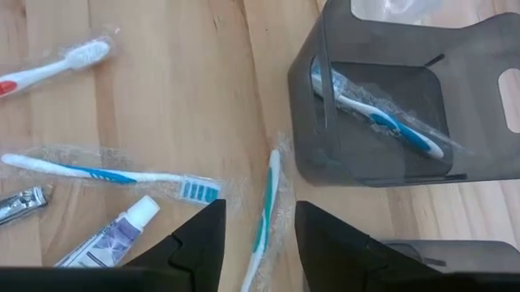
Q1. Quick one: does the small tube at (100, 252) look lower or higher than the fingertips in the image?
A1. Lower.

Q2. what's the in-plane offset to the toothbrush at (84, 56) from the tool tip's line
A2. Left 5.3 inches, up 2.1 inches.

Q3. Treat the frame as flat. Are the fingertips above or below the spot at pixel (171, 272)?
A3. Above.

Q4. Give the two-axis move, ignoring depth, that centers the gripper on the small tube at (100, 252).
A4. Left 4.2 inches, down 2.9 inches.

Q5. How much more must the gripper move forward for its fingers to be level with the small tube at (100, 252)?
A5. 2.7 inches.

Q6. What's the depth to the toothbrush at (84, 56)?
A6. 9.1 inches.

